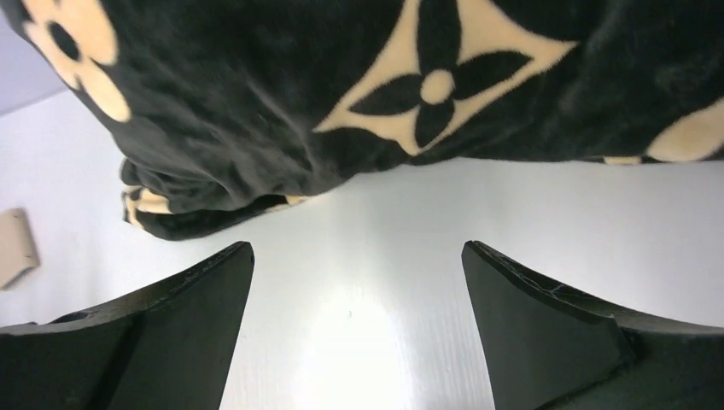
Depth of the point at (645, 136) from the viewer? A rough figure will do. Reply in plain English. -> 10 inches or so.
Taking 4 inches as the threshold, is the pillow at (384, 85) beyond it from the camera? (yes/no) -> Yes.
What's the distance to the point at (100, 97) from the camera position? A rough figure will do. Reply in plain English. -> The depth is 11 inches.
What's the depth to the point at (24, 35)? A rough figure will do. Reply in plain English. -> Maybe 11 inches.
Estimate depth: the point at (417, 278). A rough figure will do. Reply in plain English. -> Depth: 14 inches.
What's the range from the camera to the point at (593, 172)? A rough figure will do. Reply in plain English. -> It's about 13 inches away.
